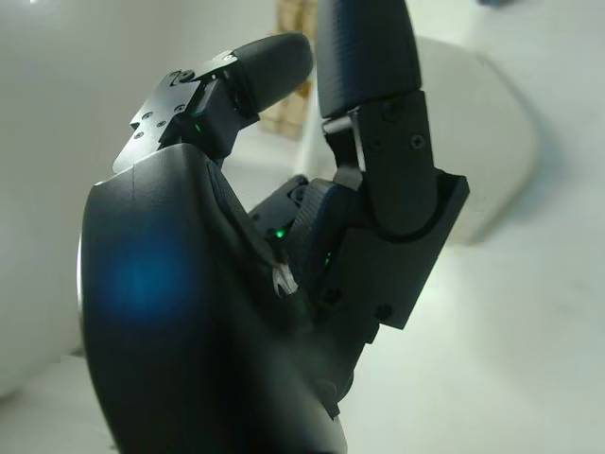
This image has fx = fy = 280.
The depth of point column 419, row 407 is 0.271 metres.
Judging by eye, point column 519, row 183 is 0.191 metres from the camera.
Point column 500, row 293 appears at a camera distance of 0.201 metres.
The actual distance between point column 576, row 336 and point column 519, row 183 is close to 0.098 metres.
Measured point to point, point column 500, row 293 and point column 419, row 407 are 0.149 metres apart.
The range offset of point column 437, row 297 beyond point column 513, row 428 is 0.105 metres.
In camera coordinates, point column 576, row 336 has a depth of 0.145 metres.
